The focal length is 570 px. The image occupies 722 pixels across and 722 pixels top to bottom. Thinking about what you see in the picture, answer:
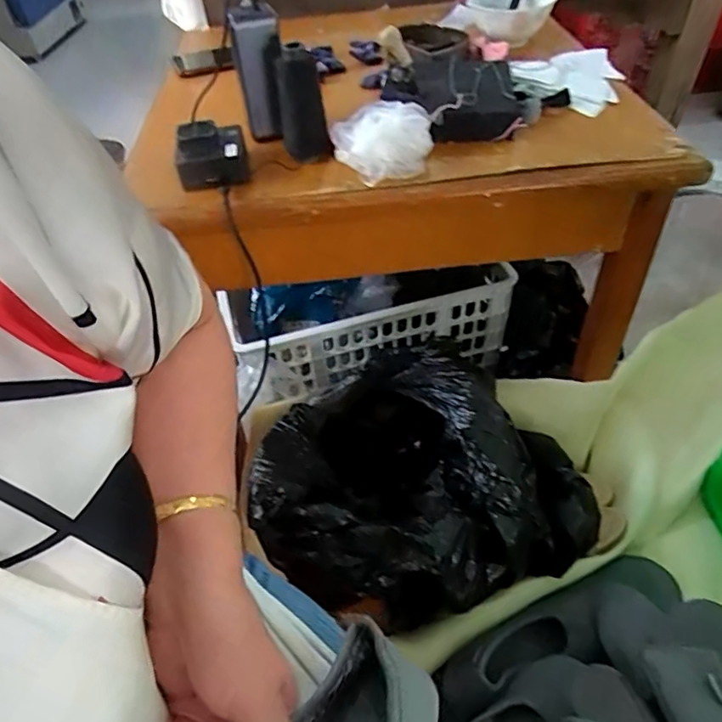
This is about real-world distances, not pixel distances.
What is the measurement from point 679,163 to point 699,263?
27.78 inches

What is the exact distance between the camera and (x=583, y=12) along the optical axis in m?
1.092

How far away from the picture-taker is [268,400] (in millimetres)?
926

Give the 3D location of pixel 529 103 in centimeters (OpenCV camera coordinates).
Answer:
(19.2, -29.4, 64.5)

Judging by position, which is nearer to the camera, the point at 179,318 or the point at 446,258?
the point at 179,318

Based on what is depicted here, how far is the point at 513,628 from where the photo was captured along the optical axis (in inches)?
27.96

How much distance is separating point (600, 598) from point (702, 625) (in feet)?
0.386

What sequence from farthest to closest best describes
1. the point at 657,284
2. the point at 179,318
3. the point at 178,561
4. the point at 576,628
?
the point at 657,284
the point at 576,628
the point at 179,318
the point at 178,561

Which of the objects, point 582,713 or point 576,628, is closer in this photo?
point 582,713

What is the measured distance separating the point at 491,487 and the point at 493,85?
47.1 centimetres

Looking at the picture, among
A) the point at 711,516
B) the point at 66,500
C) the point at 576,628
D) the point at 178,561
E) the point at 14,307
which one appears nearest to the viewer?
the point at 14,307

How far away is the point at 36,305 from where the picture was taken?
194mm

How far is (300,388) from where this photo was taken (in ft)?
3.143

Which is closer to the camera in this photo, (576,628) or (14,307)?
(14,307)

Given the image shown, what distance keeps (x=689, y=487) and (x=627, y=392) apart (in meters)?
0.188

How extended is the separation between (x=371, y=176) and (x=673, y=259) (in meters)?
0.875

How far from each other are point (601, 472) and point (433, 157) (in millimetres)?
648

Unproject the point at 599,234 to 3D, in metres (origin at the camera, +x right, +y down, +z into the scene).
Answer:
(0.262, -0.140, 0.623)

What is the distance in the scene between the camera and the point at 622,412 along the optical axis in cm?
100.3

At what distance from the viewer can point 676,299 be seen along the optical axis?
117.7cm

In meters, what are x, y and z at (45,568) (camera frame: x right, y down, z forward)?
(-0.121, 0.080, 0.218)

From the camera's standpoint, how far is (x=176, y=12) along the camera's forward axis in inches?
40.72

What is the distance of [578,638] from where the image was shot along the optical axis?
70.0cm
